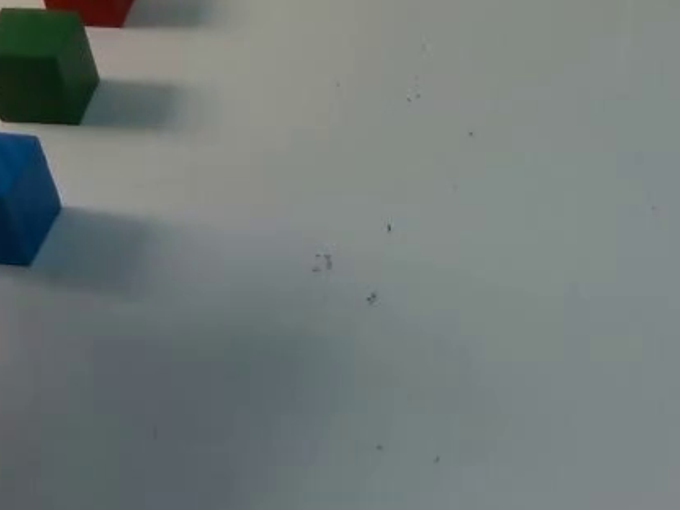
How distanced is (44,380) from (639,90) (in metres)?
0.400

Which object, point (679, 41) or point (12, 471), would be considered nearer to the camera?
point (12, 471)

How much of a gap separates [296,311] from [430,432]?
103 millimetres

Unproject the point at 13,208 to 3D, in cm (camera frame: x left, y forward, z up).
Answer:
(16.6, 52.8, 2.3)

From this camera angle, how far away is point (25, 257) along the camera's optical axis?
549 mm

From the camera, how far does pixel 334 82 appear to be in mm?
658

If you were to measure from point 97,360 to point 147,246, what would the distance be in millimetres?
82

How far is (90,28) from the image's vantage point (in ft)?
2.336

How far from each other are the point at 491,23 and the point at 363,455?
0.363 metres

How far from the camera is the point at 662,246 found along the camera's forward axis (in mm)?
539

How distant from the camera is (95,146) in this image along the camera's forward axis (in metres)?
0.621

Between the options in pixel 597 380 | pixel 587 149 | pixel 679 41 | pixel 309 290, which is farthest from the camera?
pixel 679 41

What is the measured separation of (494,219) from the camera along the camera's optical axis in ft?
1.837

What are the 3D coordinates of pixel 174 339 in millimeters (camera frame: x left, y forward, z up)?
(84, 509, -43)

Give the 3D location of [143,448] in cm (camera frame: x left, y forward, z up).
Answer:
(9.1, 46.3, -9.0)

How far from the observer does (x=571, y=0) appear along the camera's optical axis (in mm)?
714

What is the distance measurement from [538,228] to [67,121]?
0.295 metres

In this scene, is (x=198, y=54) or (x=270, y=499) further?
(x=198, y=54)

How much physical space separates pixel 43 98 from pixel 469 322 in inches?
11.75

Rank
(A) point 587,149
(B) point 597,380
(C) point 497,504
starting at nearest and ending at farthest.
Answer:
(C) point 497,504 < (B) point 597,380 < (A) point 587,149

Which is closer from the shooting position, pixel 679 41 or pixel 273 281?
pixel 273 281

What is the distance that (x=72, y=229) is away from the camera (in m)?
0.570

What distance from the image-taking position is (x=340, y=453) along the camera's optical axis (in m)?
0.454
